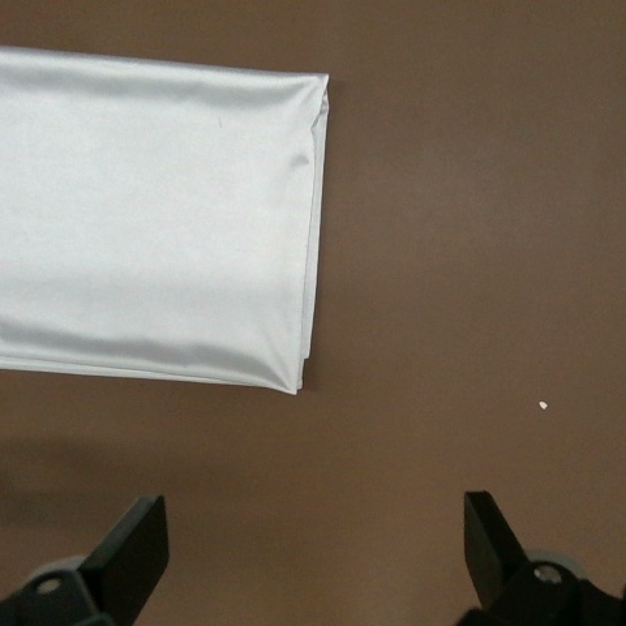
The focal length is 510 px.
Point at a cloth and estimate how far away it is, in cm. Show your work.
Position in the image: (125, 205)
Edges: (105, 374), (131, 60)
Size in pixels = √((131 - 105)² + (374 - 60)²) = 315 px
Actual size ≈ 34.5 cm
Depth = focal length · actual size / size in pixels = 510 · 34.5 / 315 = 55.9 cm
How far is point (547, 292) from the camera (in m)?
0.574
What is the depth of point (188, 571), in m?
0.622
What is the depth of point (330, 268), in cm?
56.8
